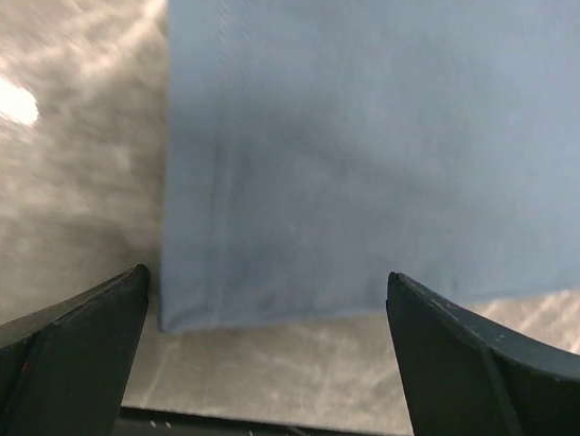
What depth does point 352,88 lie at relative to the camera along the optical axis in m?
0.14

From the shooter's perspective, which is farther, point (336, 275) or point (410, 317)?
point (336, 275)

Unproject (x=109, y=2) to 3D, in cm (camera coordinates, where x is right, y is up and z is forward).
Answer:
(-5.1, 6.0, 11.6)

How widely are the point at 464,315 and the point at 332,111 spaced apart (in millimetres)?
81

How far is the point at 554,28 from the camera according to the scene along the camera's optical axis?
15.7 cm

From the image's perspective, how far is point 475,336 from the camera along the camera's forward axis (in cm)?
8.7

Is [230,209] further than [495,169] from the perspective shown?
No

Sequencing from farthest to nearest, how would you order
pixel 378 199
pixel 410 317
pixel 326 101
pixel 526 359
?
pixel 378 199, pixel 326 101, pixel 410 317, pixel 526 359

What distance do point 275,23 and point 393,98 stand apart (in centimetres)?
5.0

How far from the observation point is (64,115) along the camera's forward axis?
0.406 feet

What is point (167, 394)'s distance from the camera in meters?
0.17

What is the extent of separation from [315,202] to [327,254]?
2.4cm

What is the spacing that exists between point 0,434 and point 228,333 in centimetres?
10.4

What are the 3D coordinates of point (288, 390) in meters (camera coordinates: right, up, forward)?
(-0.001, -0.082, 0.194)

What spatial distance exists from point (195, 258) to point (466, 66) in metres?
0.12

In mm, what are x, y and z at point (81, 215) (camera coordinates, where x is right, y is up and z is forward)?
(-70, 1, 137)

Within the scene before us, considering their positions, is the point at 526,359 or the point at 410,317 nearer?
the point at 526,359

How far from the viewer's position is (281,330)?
178 mm

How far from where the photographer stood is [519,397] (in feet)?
0.21

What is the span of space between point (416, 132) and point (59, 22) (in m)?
0.12

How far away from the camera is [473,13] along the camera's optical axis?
0.480 feet

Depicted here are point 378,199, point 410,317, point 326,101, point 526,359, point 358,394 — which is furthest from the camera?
point 358,394

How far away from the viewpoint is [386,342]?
0.651ft
